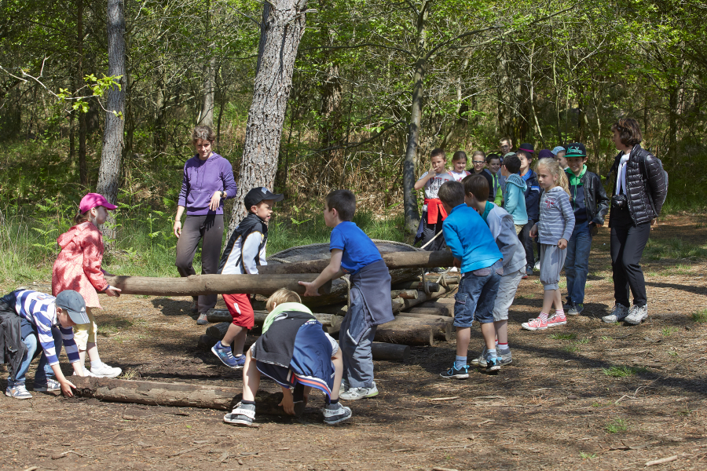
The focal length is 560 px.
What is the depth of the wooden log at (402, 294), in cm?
697.7
